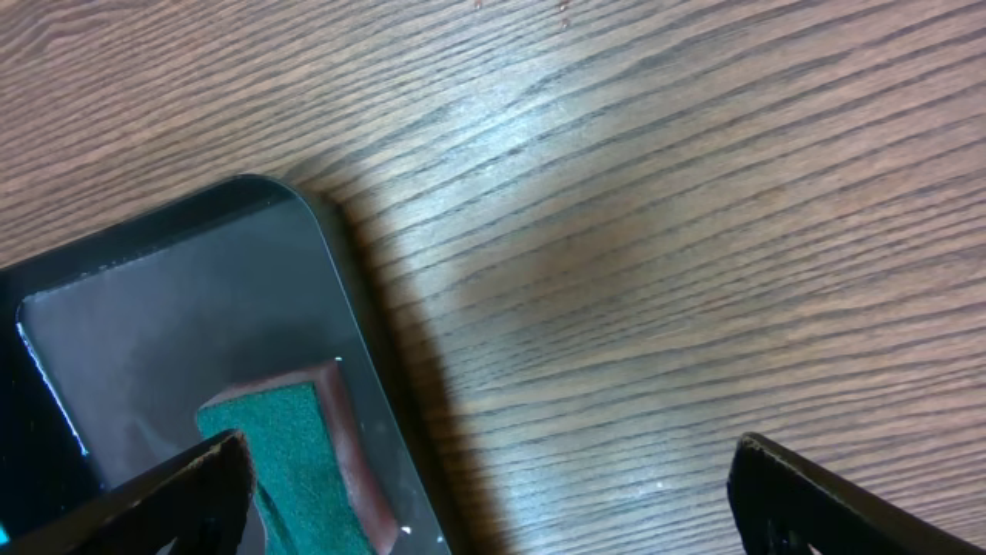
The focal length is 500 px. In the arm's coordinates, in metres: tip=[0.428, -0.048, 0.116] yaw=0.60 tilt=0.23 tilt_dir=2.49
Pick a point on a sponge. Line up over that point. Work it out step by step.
Sponge: pixel (324, 507)
Where the gripper would land: (511, 299)
Gap right in the picture ≈ -0.075 m
Gap up in the picture ≈ -0.085 m
Picture right, in the arm's axes = (cos(yaw), sin(yaw)) = (cos(0.60), sin(0.60)) = (0.825, 0.565)
Picture up, in the arm's axes = (-sin(yaw), cos(yaw)) = (-0.565, 0.825)
Move = gap right × picture right + gap up × picture up = -0.075 × (0.825, 0.565) + (-0.085) × (-0.565, 0.825) = (-0.014, -0.113) m
Goal = tip + move = (0.428, -0.048) + (-0.014, -0.113) = (0.414, -0.161) m
Length of the move = √((-0.014)² + (-0.113)²) = 0.114 m
Lined up before the move (within 0.02 m)? 0.114 ≥ 0.02, so no
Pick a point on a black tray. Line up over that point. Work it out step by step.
Black tray: pixel (207, 298)
Where the gripper would land: (511, 299)
Gap right in the picture ≈ -0.137 m
Gap up in the picture ≈ -0.003 m
Picture right, in the arm's axes = (cos(yaw), sin(yaw)) = (cos(0.60), sin(0.60)) = (0.825, 0.565)
Picture up, in the arm's axes = (-sin(yaw), cos(yaw)) = (-0.565, 0.825)
Move = gap right × picture right + gap up × picture up = -0.137 × (0.825, 0.565) + (-0.003) × (-0.565, 0.825) = (-0.111, -0.080) m
Goal = tip + move = (0.428, -0.048) + (-0.111, -0.080) = (0.317, -0.128) m
Length of the move = √((-0.111)² + (-0.080)²) = 0.137 m
Lined up before the move (within 0.02 m)? 0.137 ≥ 0.02, so no
